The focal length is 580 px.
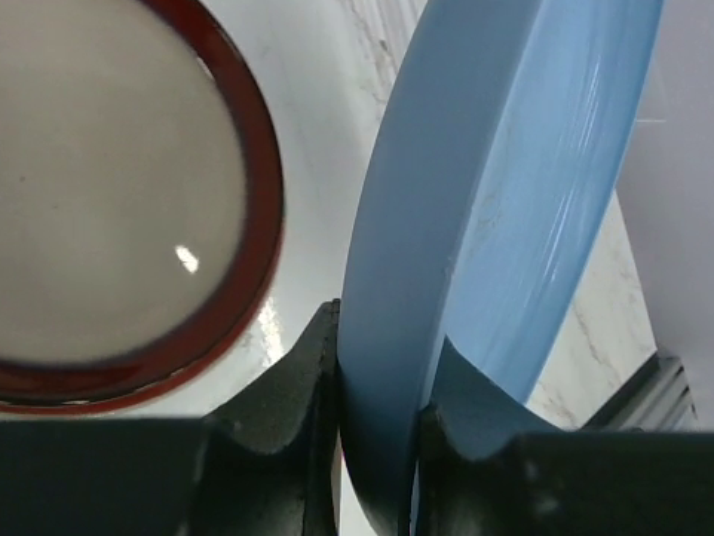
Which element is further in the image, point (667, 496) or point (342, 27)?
point (342, 27)

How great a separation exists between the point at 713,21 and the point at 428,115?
799mm

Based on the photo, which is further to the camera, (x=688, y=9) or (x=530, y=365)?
(x=688, y=9)

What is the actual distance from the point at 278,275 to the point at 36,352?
152mm

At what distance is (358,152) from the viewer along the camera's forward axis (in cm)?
41.9

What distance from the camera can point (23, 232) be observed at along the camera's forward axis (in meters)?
0.23

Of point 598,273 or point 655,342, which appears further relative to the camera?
point 655,342

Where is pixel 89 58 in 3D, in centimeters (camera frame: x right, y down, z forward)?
(-11.8, -9.2, 25.7)

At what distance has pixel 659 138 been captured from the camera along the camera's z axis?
2.490 feet

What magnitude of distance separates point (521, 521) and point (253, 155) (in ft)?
0.94

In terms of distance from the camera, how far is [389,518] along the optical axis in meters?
0.10

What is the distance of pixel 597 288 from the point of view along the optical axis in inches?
25.94

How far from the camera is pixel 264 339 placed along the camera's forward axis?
34.0 cm

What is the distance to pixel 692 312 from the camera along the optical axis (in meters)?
0.78

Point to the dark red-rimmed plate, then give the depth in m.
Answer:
(64, 168), 0.245 m

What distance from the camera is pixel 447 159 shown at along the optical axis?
81 mm

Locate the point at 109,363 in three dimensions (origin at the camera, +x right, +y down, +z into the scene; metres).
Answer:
(-0.099, 0.038, 0.238)

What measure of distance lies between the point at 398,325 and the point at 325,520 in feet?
0.10
